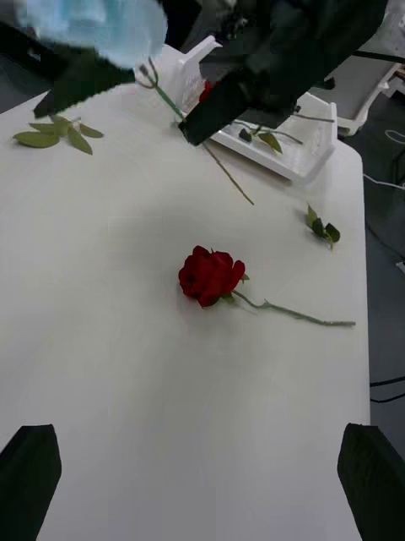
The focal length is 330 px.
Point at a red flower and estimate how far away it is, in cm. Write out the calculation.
Pixel: (204, 276)
Opposite edges: (193, 298), (224, 253)
Size in pixels = sqrt((224 - 193)^2 + (298 - 253)^2) = 55 px
Physical size ≈ 7.7 cm
Distance from the camera = focal length * physical size / size in pixels = 330 * 7.7 / 55 = 46.2 cm
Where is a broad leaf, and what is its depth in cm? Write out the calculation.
Pixel: (37, 139)
Opposite edges: (16, 139), (59, 139)
Size in pixels = 59 - 16 = 43 px
Physical size ≈ 6.8 cm
Distance from the camera = focal length * physical size / size in pixels = 330 * 6.8 / 43 = 52.2 cm
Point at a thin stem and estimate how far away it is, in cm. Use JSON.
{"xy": [266, 303], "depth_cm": 51.5}
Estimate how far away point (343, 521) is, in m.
0.364
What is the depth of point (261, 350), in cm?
46.0
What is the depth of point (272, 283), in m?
0.546
